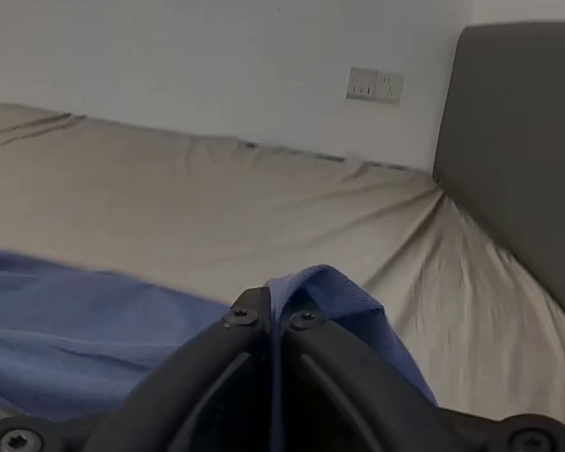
Question: Give the depth of the surface at 106,92 relative to the camera.
Answer: About 1.093 m.

Question: In this picture, how far from the camera is the surface at 94,238?
Answer: Its depth is about 0.572 m.

Question: As seen in the photo, which lies farther from the camera: the surface at 12,23 or the surface at 155,201?
Answer: The surface at 12,23, I'd say.

Question: i need the depth for the surface at 325,120
Answer: 1.124 m.

Question: Find the distance between the surface at 438,143 and the camera.
Answer: Looks like 1.094 m.

Question: Not the pixel distance, the real one: how far is the surface at 106,92 from the surface at 438,143?
Answer: Roughly 1.126 m.

Question: Compute the depth of the surface at 338,88 in camera coordinates.
Answer: Depth: 1.073 m.

